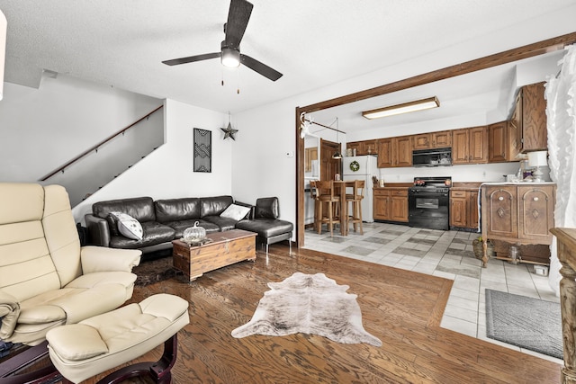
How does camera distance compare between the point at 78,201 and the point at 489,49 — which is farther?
the point at 78,201

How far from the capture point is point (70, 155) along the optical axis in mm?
4441

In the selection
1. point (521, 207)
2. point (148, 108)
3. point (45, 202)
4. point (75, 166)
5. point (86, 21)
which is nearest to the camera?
point (45, 202)

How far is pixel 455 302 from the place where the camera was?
88.8 inches

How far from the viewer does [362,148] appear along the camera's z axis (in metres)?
7.18

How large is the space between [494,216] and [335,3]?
10.4 ft

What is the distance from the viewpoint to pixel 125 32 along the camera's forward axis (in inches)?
101

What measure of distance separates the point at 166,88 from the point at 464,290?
5017mm

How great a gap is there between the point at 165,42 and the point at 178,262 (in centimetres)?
254

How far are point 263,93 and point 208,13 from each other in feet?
6.68

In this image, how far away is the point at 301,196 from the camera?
14.1 feet

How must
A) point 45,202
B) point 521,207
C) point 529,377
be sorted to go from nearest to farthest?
point 529,377
point 45,202
point 521,207

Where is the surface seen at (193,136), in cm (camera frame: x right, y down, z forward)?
(-195, -114, 496)

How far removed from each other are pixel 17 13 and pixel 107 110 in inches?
110

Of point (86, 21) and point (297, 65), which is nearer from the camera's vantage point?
point (86, 21)

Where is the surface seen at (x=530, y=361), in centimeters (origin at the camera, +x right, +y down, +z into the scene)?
(152, 106, 151)

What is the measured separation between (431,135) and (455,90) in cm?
202

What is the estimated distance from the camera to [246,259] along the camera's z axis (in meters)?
3.32

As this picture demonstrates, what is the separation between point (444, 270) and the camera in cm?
309

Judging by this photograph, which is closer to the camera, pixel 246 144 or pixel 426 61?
pixel 426 61

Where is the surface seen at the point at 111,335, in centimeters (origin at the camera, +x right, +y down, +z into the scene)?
(-81, 66, 111)

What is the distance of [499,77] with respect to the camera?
3.70m

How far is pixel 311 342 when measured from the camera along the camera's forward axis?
5.58 feet
